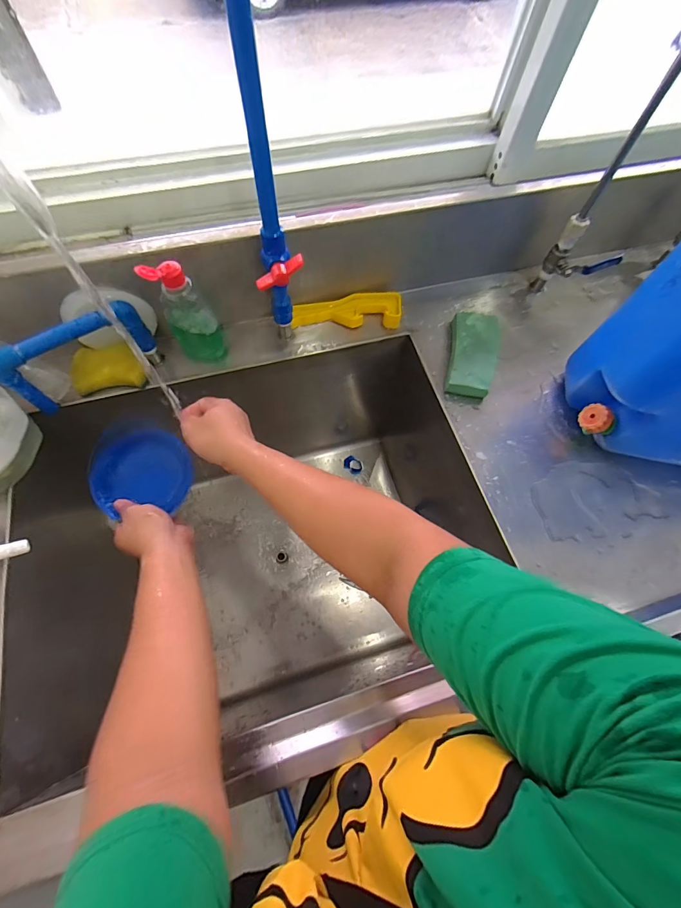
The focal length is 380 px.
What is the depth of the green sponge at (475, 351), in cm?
60.4
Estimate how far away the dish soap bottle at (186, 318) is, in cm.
52.5
